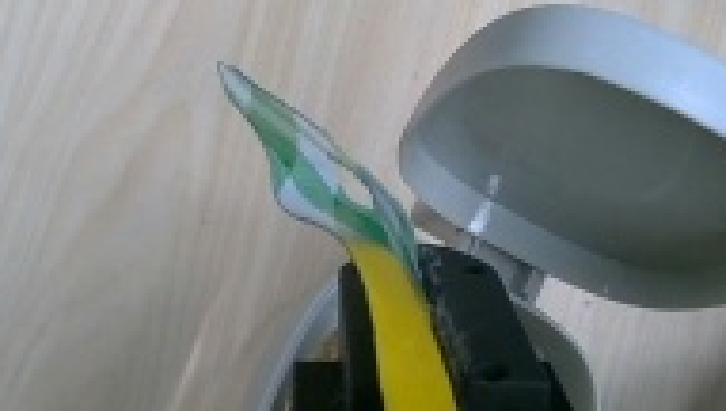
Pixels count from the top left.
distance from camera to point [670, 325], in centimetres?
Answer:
Looks like 31.6 cm.
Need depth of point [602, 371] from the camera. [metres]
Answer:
I'd estimate 0.305 m.
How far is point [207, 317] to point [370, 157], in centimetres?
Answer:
I get 8.2 cm.
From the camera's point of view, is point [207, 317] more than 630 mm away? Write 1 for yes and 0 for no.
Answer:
0
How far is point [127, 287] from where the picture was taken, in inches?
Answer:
Its depth is about 10.7 in.
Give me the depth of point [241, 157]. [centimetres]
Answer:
Point [241, 157] sits about 29.1 cm away.
